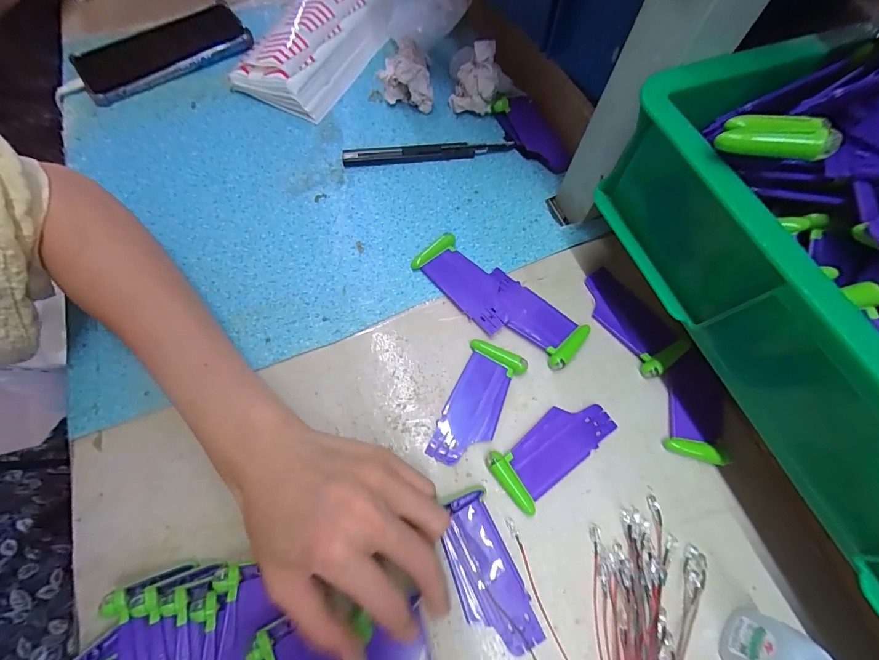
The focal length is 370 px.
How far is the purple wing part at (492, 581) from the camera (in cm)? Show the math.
Edge pixels: (453, 496), (516, 656)
Actual size parallel to the image plane ≈ 10.5 cm
Size in pixels = √((516 - 453)² + (656 - 496)²) = 172 px
Distance from the camera = focal length × actual size / size in pixels = 370 × 10.5 / 172 = 22.6 cm
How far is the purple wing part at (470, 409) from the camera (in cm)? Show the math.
Edge pixels: (501, 347), (451, 465)
Actual size parallel to the image plane ≈ 9.1 cm
Size in pixels = √((501 - 451)² + (465 - 347)²) = 128 px
Distance from the camera = focal length × actual size / size in pixels = 370 × 9.1 / 128 = 26.3 cm
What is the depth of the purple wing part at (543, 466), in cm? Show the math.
Edge pixels: (507, 494), (597, 404)
Actual size parallel to the image plane ≈ 8.7 cm
Size in pixels = √((597 - 507)² + (494 - 404)²) = 127 px
Distance from the camera = focal length × actual size / size in pixels = 370 × 8.7 / 127 = 25.3 cm
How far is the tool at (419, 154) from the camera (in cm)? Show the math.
Edge pixels: (342, 159), (515, 146)
Actual size parallel to the image plane ≈ 16.4 cm
Size in pixels = √((515 - 342)² + (159 - 146)²) = 173 px
Distance from the camera = focal length × actual size / size in pixels = 370 × 16.4 / 173 = 35.1 cm
